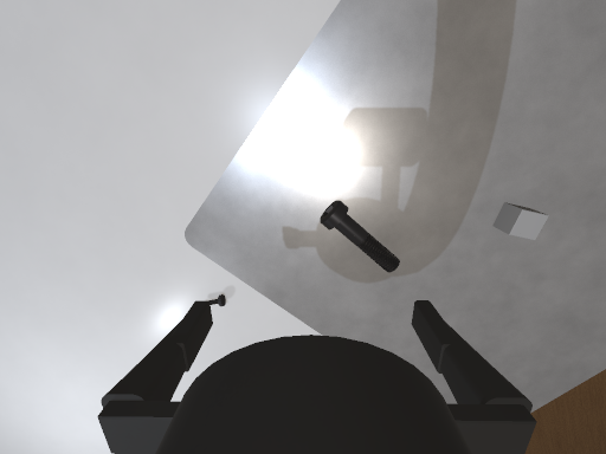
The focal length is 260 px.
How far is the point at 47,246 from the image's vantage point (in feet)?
1.061

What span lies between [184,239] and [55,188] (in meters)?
0.151

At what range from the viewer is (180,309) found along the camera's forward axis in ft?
1.138

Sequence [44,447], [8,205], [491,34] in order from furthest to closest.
[44,447] > [8,205] > [491,34]

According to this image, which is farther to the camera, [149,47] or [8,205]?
[8,205]

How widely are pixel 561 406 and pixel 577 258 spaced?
5.345 ft

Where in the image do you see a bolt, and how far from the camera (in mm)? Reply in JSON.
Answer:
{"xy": [358, 235], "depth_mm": 273}

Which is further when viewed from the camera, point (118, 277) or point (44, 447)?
point (44, 447)

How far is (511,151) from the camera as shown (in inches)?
10.30

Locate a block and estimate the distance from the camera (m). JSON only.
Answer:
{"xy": [520, 221], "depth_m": 0.258}

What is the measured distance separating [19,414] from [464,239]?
728mm

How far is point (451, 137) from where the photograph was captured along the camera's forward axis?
0.852ft

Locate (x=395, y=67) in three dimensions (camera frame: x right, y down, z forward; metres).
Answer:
(0.085, -0.146, 0.241)

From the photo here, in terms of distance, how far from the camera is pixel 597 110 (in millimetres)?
246

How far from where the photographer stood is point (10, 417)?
44.0 cm

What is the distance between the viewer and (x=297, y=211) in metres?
0.293

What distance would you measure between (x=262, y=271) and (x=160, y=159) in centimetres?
16.7

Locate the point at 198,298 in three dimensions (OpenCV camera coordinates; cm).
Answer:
(-13.5, 9.2, 34.0)

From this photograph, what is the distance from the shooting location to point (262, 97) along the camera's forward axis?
25.5 centimetres
